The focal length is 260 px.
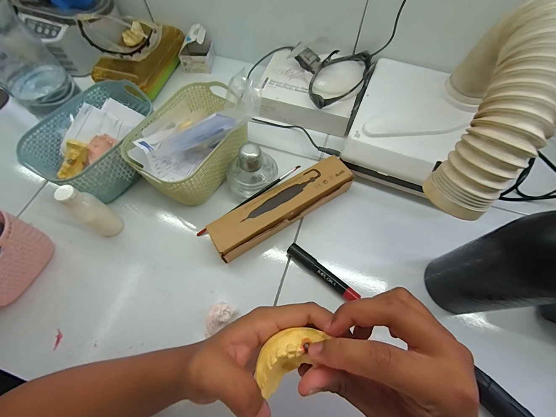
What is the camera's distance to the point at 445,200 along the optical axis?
0.255 meters

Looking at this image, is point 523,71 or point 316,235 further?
point 316,235

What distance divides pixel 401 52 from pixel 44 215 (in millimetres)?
618

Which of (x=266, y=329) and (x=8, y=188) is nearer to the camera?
(x=266, y=329)

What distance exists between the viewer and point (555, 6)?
22.3 cm

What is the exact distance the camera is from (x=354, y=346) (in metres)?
0.161

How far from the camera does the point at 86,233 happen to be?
38.4 centimetres

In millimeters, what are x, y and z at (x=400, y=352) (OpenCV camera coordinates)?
(72, 85, 153)

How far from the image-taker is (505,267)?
23.2cm

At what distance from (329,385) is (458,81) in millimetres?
411

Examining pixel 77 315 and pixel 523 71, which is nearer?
pixel 523 71

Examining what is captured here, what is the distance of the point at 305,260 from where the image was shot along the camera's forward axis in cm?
34.4

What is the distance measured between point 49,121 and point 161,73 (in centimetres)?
20.4

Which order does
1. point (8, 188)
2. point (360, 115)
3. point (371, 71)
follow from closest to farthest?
point (360, 115), point (371, 71), point (8, 188)

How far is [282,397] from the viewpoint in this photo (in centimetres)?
31.2

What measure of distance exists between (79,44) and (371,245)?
61.7 centimetres

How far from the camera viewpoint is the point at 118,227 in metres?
0.374

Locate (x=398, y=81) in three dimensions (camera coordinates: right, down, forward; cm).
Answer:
(19.5, -20.5, 41.9)

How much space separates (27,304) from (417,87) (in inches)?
25.25

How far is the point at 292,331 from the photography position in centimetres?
20.2

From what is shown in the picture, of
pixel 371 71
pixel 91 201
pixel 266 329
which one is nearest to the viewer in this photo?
pixel 266 329

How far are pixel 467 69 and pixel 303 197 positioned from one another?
0.276 m

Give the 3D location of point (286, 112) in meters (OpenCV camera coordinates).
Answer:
(0.014, -0.163, 0.444)
